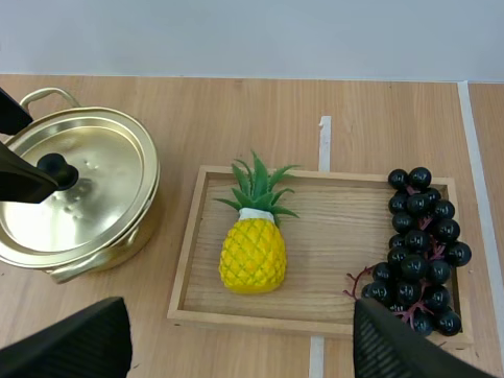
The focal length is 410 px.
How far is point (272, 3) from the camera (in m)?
0.414
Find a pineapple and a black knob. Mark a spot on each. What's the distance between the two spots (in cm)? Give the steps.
Pineapple: pixel (253, 264), depth ≈ 32.9 cm
Black knob: pixel (52, 164), depth ≈ 34.2 cm
Offset across the image ≈ 19.1 cm
Depth offset = 34.2 - 32.9 = 1.3 cm
Total distance = sqrt(offset across the image^2 + depth offset^2) = sqrt(19.1^2 + 1.3^2) = 19.1 cm
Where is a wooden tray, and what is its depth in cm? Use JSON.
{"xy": [342, 230], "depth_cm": 40.1}
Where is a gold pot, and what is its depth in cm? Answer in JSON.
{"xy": [90, 227], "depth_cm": 34.6}
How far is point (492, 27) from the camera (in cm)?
41.9
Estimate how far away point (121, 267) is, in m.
0.404
